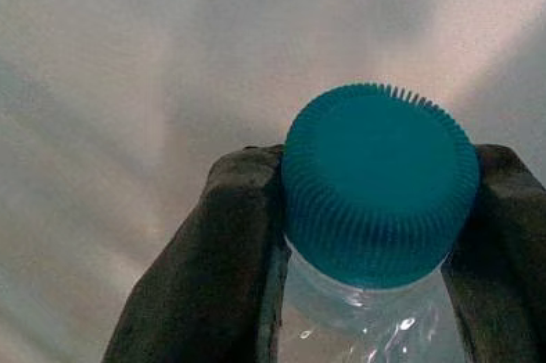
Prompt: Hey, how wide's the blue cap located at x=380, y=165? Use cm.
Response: Around 2.8 cm.

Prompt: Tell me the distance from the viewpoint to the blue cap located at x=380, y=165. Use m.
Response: Around 0.080 m.

